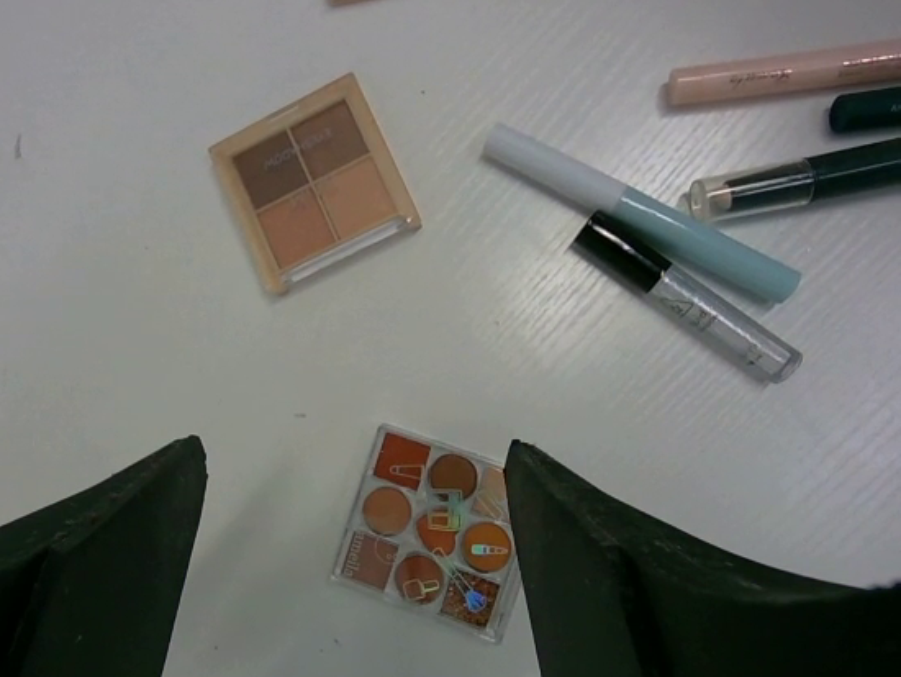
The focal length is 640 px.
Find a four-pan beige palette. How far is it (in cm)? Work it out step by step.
Location: (308, 176)
Endpoints: (239, 219), (387, 148)
Size in pixels = √((387 - 239)² + (219 - 148)²) = 164 px
Real size ≈ 6.7 cm
Distance = focal length × real size / size in pixels = 640 × 6.7 / 164 = 26.1 cm
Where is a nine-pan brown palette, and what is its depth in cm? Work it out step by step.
Location: (430, 545)
Endpoints: (414, 610), (468, 452)
Size in pixels = √((468 - 414)² + (610 - 452)²) = 167 px
Real size ≈ 6.6 cm
Distance = focal length × real size / size in pixels = 640 × 6.6 / 167 = 25.3 cm
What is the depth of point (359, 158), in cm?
25.7
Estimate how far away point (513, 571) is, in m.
0.246
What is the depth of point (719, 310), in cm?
22.9
